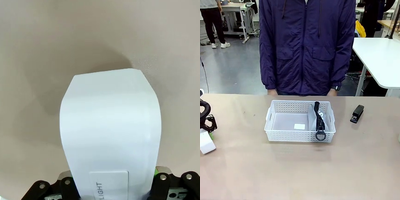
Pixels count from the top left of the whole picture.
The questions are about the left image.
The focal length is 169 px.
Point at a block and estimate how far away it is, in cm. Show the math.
Position in the image: (111, 129)
Edge pixels: (63, 146), (160, 139)
Apparent size = √((160 − 63)² + (146 − 139)²) = 97 px
Actual size ≈ 4.6 cm
Distance = focal length × actual size / apparent size = 169 × 4.6 / 97 = 8.0 cm
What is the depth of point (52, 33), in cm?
11.5
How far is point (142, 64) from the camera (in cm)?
13.0
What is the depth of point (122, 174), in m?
0.084
